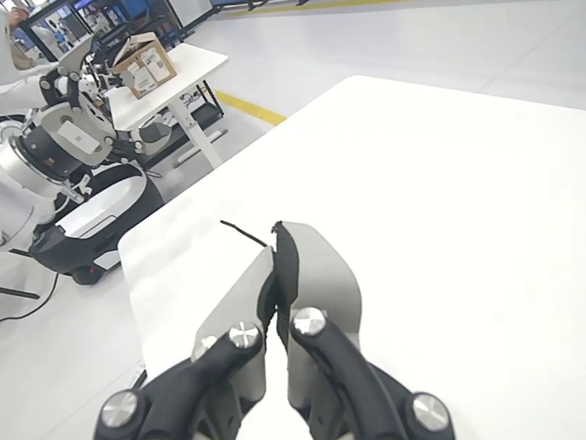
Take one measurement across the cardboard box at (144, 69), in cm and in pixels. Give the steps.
Real span ≈ 24.0 cm
Opposite edges: (126, 41), (156, 87)
Span in the image = √((156 - 126)² + (87 - 41)²) = 55 px
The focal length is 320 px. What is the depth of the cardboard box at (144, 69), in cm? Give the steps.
Depth = focal length · real span / span in the image = 320 · 24.0 / 55 = 139.6 cm
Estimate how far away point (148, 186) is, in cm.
163.7
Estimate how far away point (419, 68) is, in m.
1.773
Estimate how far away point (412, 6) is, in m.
2.262
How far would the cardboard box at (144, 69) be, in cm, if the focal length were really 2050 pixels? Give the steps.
Depth = focal length · real span / span in the image = 2050 · 24.0 / 55 = 894.5 cm
